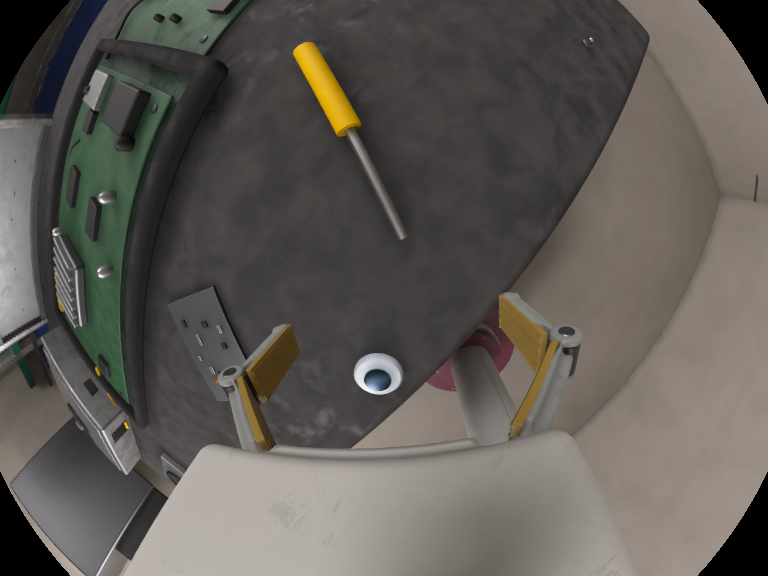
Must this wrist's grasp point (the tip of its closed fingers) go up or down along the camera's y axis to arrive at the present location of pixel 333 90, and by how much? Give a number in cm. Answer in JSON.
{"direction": "up", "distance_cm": 22.8}

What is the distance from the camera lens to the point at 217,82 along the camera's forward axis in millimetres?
205

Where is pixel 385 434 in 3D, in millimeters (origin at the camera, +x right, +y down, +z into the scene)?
(9, 860, 1339)

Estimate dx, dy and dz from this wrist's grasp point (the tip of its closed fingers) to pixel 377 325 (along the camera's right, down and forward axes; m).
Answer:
(-0.015, 0.020, 0.142)

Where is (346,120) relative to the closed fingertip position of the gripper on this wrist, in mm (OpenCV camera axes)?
(-44, -192, 45)

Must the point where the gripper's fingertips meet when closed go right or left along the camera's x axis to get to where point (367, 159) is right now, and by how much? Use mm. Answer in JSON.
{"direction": "left", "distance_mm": 23}

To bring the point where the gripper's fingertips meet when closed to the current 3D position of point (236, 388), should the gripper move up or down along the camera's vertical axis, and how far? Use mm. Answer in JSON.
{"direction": "down", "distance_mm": 23}

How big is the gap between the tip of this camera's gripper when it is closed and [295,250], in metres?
0.18

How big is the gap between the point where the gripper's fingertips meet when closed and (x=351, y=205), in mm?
158

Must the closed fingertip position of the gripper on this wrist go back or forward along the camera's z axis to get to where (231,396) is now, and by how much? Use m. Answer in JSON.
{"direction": "back", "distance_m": 0.063}

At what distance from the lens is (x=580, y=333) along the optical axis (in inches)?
3.67

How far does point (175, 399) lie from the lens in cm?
41.2

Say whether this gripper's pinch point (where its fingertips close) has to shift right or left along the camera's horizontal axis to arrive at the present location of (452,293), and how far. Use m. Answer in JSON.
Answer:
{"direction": "right", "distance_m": 0.073}

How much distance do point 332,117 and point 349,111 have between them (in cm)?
1.8

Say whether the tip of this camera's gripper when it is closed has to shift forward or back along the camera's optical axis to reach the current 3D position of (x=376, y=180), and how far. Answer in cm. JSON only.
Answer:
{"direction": "forward", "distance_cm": 7.0}

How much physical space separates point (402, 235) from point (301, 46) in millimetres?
252

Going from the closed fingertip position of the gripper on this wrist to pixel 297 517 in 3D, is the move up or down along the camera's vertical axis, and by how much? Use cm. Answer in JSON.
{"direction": "down", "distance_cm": 1.6}

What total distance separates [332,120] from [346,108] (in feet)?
0.06

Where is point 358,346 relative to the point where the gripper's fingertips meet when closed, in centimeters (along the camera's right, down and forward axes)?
(-4.0, 4.9, 15.3)

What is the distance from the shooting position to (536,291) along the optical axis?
3.333 feet
